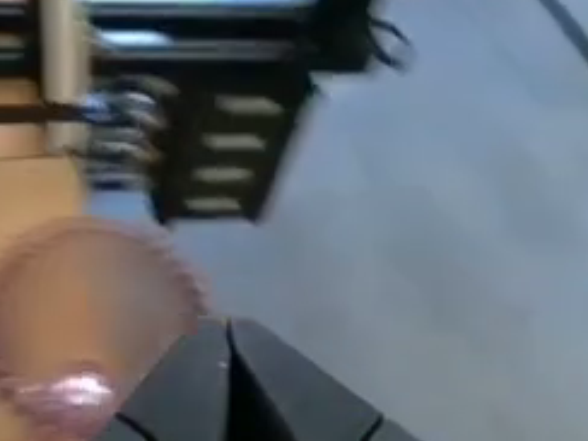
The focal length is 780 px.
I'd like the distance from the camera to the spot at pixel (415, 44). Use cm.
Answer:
218.9
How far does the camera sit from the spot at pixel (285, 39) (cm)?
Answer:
67.9
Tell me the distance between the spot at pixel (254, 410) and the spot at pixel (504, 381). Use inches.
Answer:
59.6
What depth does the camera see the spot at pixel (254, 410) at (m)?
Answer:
0.083
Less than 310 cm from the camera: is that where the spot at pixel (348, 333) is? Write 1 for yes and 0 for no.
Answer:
1
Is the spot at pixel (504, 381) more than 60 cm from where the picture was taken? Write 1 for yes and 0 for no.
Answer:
1
